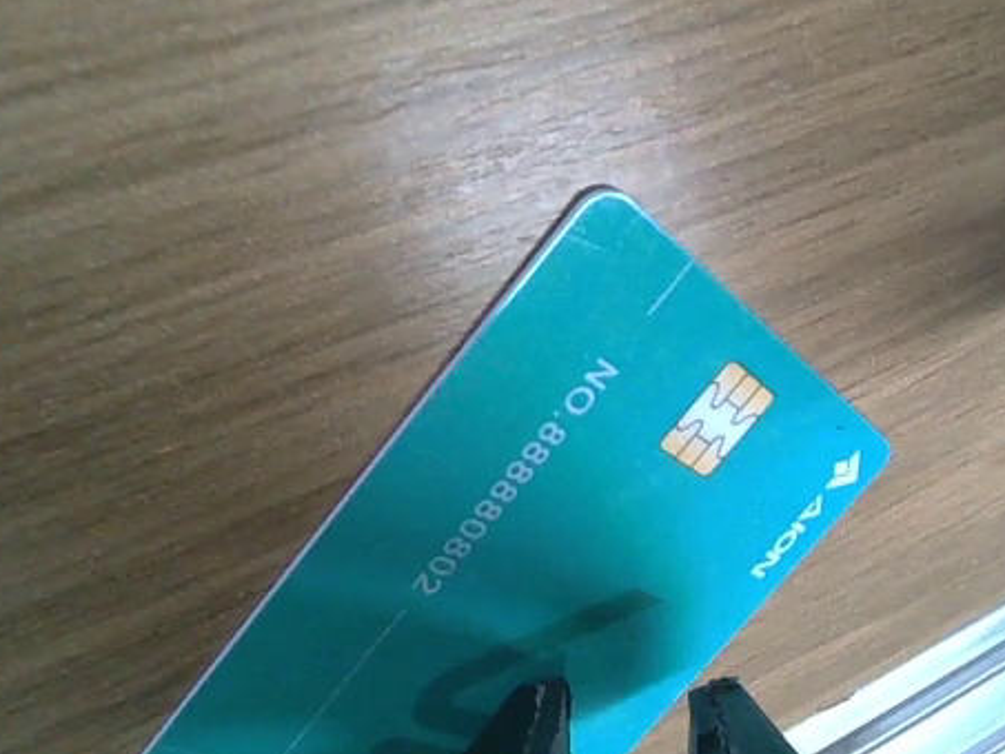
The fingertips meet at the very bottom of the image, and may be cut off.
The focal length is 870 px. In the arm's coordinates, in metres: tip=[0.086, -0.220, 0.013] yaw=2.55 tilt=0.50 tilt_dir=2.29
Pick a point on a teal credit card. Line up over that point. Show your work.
Teal credit card: pixel (620, 464)
Where the gripper would land: (600, 695)
Gap right in the picture ≈ 0.003 m
Gap up in the picture ≈ 0.032 m
Picture right, in the arm's axes = (cos(yaw), sin(yaw)) = (cos(2.55), sin(2.55)) = (-0.830, 0.558)
Picture up, in the arm's axes = (-sin(yaw), cos(yaw)) = (-0.558, -0.830)
Move = gap right · picture right + gap up · picture up = 0.003 · (-0.830, 0.558) + 0.032 · (-0.558, -0.830) = (-0.020, -0.025) m
Goal = tip + move = (0.086, -0.220) + (-0.020, -0.025) = (0.066, -0.245) m
Length of the move = √((-0.020)² + (-0.025)²) = 0.032 m
Lined up to begin with (within 0.02 m)? 0.032 ≥ 0.02, so no
